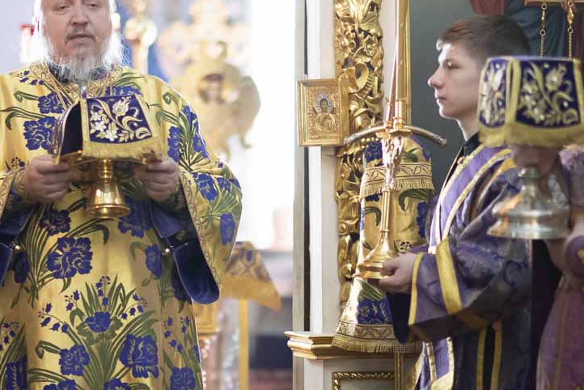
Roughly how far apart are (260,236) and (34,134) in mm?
5818

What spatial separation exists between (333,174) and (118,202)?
3.99 ft

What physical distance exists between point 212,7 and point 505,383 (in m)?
6.41

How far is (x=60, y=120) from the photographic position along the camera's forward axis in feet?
15.7

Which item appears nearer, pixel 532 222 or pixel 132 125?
pixel 532 222

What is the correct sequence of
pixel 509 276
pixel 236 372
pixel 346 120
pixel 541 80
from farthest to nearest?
pixel 236 372
pixel 346 120
pixel 509 276
pixel 541 80

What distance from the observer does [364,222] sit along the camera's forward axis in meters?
5.21

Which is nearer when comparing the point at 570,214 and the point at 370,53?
the point at 570,214

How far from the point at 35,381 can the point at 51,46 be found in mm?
1082

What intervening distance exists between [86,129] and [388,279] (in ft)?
3.20

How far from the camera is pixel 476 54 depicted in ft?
15.2

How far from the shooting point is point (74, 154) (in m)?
4.38

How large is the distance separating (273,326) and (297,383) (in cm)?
508

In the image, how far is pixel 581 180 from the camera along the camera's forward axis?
3.94m

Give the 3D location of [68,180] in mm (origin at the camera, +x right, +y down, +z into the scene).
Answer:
(-653, -41, 4450)

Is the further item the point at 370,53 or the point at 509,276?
the point at 370,53

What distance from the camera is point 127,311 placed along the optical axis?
460cm

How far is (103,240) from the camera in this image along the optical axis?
183 inches

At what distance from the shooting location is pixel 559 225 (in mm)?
3700

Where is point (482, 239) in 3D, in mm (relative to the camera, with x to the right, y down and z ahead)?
(550, 128, 4433)

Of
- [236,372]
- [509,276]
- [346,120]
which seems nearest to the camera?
[509,276]

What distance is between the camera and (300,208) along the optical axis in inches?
221

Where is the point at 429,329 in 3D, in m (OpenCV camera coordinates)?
(0.40, 0.39, 4.44)
